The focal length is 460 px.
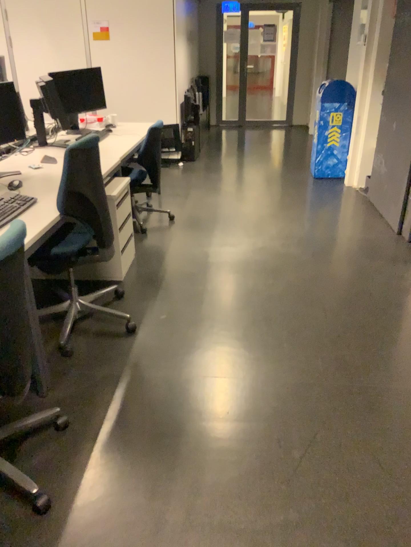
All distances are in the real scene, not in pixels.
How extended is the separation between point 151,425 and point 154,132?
8.87 feet

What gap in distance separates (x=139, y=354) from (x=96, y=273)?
0.86 meters

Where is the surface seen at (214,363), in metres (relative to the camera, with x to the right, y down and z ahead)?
(0.05, 0.49, 2.32)

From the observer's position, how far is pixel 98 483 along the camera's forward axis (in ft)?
5.53

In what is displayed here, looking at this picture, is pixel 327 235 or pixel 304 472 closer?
pixel 304 472

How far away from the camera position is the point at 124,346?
247cm

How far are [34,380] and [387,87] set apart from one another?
3882 mm

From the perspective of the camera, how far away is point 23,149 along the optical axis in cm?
339

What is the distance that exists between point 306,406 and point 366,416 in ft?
0.83

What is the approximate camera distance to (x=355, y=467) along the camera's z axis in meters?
1.74

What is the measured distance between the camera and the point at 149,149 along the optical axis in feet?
13.0

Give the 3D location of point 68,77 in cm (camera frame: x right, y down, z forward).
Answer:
(-117, -164, 393)

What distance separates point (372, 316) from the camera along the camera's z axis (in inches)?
107

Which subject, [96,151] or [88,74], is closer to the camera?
[96,151]

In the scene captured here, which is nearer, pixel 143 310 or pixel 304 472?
pixel 304 472

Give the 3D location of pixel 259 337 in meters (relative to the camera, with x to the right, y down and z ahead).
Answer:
(0.30, 0.39, 2.53)

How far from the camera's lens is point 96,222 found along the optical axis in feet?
7.63

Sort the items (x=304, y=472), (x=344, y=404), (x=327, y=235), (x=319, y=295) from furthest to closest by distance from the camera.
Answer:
(x=327, y=235), (x=319, y=295), (x=344, y=404), (x=304, y=472)

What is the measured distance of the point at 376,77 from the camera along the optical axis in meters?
4.25

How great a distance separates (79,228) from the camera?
2.33 metres

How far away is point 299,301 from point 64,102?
8.48 ft

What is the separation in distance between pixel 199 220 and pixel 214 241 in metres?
0.52

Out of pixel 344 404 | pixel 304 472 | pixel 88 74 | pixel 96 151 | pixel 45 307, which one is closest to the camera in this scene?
pixel 304 472
